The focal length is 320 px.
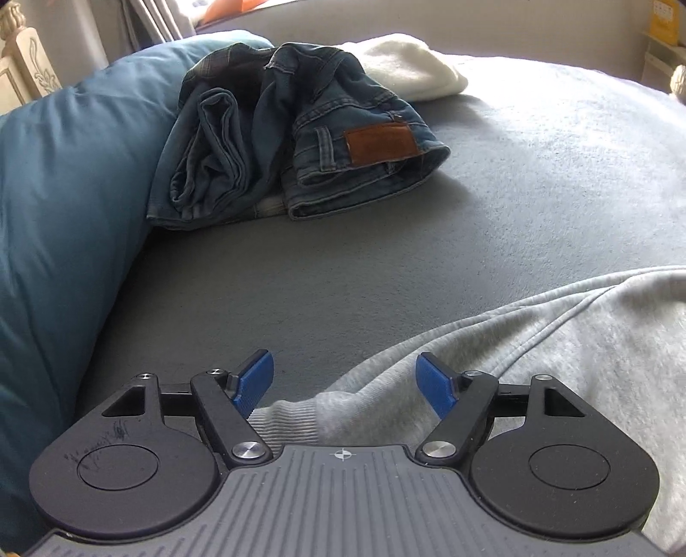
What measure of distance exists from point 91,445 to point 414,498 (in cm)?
7.4

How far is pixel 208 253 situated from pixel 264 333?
0.379 ft

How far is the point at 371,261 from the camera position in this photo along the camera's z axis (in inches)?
10.08

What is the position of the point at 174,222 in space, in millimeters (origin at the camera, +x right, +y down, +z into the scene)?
(-168, -66, 283)

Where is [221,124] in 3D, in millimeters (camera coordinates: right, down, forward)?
(-118, -159, 266)

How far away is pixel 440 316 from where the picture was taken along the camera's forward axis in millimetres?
219

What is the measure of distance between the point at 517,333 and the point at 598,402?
0.081 meters

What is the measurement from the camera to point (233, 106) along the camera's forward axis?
0.856 ft

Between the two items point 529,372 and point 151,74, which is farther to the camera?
point 151,74

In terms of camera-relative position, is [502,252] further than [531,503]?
Yes

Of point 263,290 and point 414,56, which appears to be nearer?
point 263,290

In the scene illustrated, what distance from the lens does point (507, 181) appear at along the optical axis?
0.282m

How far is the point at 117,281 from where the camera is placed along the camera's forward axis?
24.4 centimetres

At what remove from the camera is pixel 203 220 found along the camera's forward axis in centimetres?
29.6

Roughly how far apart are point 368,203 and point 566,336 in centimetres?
20.5

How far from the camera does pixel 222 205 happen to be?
0.974 feet

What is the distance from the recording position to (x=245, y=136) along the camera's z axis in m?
0.279

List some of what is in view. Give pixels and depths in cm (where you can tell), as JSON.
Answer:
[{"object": "folded white garment", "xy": [412, 69], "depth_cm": 35.4}, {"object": "long blue pillow", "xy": [64, 193]}, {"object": "light grey sweatshirt", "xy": [558, 364], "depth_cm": 17.7}, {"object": "cream carved headboard", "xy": [30, 64]}]
